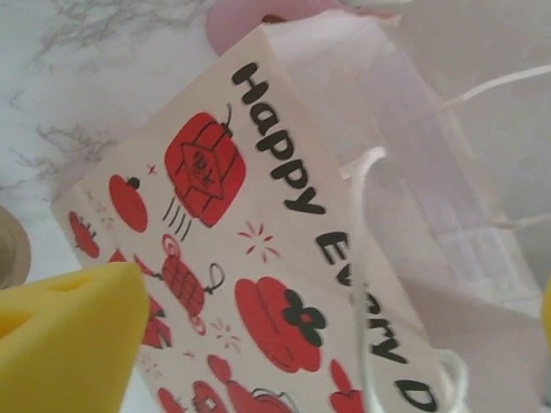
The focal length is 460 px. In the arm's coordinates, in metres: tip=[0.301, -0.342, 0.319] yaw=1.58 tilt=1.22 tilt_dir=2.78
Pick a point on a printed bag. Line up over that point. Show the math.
Printed bag: pixel (251, 268)
Going straight down, the gripper lands at: (3, 374)
Gap right in the image ≈ 0.051 m
Gap up in the image ≈ 0.040 m
Image right, in the arm's axes = (cos(yaw), sin(yaw)) = (cos(1.58), sin(1.58)) = (-0.009, 1.000)
Image up, in the arm's axes = (-sin(yaw), cos(yaw)) = (-1.000, -0.009)
Move = gap right × image right + gap up × image up = 0.051 × (-0.009, 1.000) + 0.040 × (-1.000, -0.009) = (-0.040, 0.051) m
Target = tip + move = (0.301, -0.342) + (-0.040, 0.051) = (0.261, -0.291) m
Length of the move = √((-0.040)² + 0.051²) = 0.065 m
Lined up before the move (within 0.02 m)? 0.065 ≥ 0.02, so no
